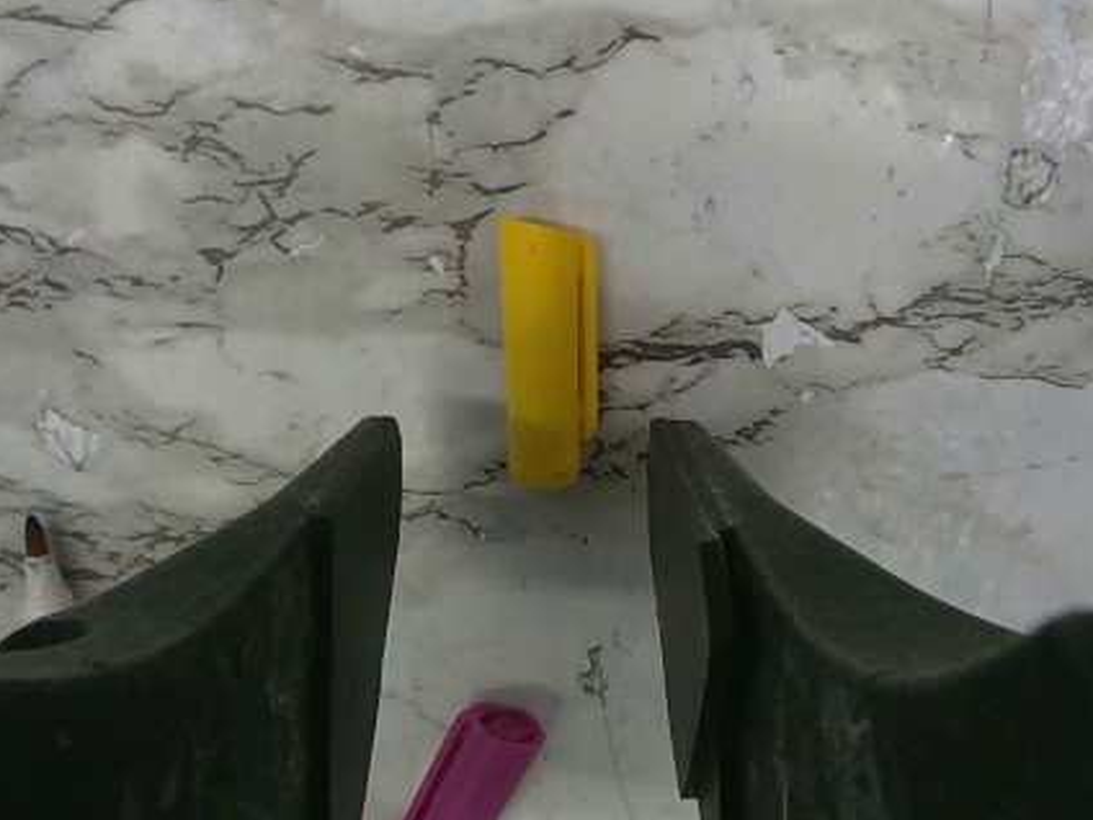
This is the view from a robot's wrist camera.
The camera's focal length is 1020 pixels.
From where the picture was taken, the yellow cap @ (x=550, y=346) is about 0.154 m away.
Seen from the camera, the magenta cap @ (x=465, y=805) lies at a depth of 0.168 m.
The estimated width of the yellow cap @ (x=550, y=346) is 0.015 m.
In real life, the yellow cap @ (x=550, y=346) is about 0.042 m long.
